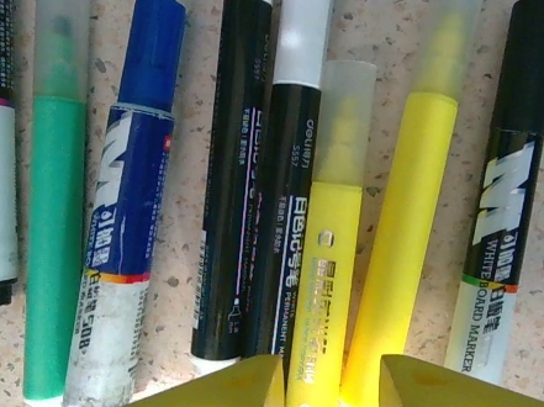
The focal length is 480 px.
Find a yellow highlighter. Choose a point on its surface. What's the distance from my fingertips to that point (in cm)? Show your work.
Where the fingertips would meet: pixel (330, 379), depth: about 9.3 cm
Yellow highlighter: pixel (328, 257), depth: about 13.9 cm
Forward = object depth - fingertip depth = 13.9 - 9.3 = 4.6 cm
Right of the fingertips: about 0.0 cm
Down from the fingertips: about -1.8 cm
Total distance = sqrt(forward^2 + right^2 + down^2) = sqrt(4.6^2 + 0.0^2 + (-1.8)^2) = 4.9 cm
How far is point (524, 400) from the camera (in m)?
0.07
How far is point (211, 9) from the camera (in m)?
0.15
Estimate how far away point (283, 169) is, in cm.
13.9
